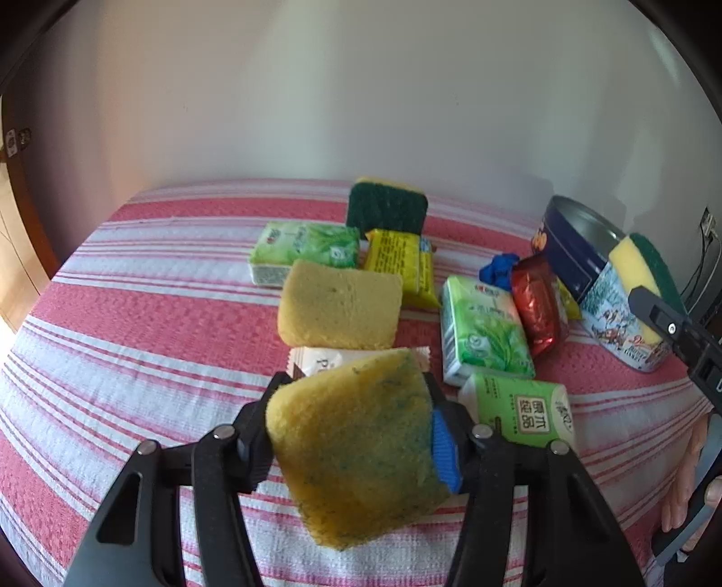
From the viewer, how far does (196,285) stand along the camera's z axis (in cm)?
18.3

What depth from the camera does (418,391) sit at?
0.098m

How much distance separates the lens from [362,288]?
0.514ft

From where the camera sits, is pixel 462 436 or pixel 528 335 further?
pixel 528 335

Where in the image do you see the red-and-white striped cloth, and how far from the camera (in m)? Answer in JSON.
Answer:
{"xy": [149, 325], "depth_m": 0.152}

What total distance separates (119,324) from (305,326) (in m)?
0.146

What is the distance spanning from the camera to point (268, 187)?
0.318 m

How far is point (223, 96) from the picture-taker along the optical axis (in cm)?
25.0

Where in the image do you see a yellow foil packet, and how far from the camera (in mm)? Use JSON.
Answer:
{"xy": [400, 262], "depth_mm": 192}

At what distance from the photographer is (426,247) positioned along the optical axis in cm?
20.8

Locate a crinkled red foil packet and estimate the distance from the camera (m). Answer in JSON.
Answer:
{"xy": [539, 304], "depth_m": 0.153}

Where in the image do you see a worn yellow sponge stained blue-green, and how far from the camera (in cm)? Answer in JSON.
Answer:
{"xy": [357, 444], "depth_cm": 8.4}

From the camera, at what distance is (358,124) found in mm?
292

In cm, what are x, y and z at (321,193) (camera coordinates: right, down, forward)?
(-3.8, -14.1, 31.2)

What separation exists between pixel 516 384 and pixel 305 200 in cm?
27.5

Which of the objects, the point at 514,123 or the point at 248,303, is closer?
the point at 248,303

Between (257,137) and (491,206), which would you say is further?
(491,206)

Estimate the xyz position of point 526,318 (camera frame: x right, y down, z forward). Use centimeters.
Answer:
(11.7, 0.5, 16.0)

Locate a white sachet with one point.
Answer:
(333, 359)

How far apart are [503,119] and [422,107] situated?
0.379ft

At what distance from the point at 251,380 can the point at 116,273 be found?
0.603ft

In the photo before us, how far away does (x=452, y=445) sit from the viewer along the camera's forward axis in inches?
2.97
